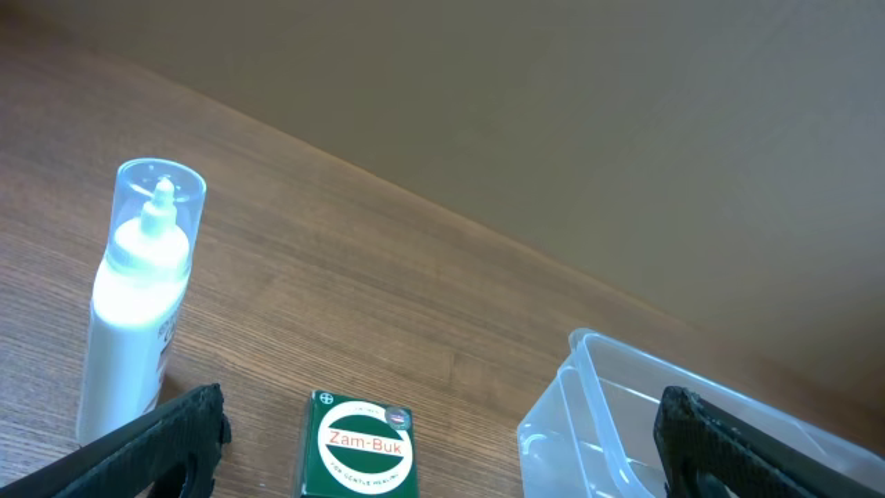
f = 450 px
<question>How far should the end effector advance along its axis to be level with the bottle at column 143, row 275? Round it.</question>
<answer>About 7cm.</answer>
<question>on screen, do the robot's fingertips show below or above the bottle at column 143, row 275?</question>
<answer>The robot's fingertips appear below the bottle at column 143, row 275 in the picture.</answer>
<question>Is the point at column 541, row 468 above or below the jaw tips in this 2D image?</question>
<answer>In the 2D image, the point at column 541, row 468 is below the jaw tips.</answer>
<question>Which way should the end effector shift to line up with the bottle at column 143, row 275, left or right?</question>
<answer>Left for the bottle at column 143, row 275.</answer>
